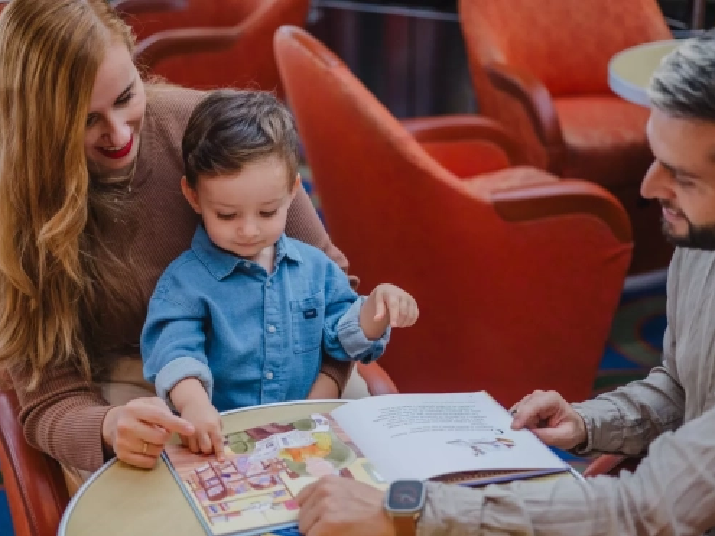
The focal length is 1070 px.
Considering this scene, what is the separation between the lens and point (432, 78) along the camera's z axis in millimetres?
5029

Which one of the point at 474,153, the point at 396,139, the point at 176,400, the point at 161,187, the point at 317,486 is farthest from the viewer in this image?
the point at 474,153

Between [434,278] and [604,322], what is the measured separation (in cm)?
43

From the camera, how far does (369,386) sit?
1.83 meters

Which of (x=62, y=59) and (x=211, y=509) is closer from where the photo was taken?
(x=211, y=509)

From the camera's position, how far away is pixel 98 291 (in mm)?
1718

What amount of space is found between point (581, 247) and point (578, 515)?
133cm

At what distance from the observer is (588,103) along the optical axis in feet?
12.5

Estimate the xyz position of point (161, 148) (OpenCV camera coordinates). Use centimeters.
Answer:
(-34, -21, 183)

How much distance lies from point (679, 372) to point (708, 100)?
480 mm

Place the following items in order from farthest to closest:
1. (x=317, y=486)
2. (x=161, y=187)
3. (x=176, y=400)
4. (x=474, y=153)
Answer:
(x=474, y=153) → (x=161, y=187) → (x=176, y=400) → (x=317, y=486)

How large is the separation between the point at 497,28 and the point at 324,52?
1.31 m

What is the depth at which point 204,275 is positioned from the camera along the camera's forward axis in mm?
1709

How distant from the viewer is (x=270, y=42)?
3.78m

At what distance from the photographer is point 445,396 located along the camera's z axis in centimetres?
154

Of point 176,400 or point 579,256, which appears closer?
point 176,400

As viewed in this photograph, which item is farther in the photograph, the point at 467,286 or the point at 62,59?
the point at 467,286

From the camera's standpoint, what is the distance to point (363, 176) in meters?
2.60

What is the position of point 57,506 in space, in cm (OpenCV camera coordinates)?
(-44, 35, 158)

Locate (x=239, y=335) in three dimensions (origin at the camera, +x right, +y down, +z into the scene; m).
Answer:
(-0.19, 0.11, 1.70)

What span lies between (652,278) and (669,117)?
240cm

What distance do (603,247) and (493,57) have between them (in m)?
1.27

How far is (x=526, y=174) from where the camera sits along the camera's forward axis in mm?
2935
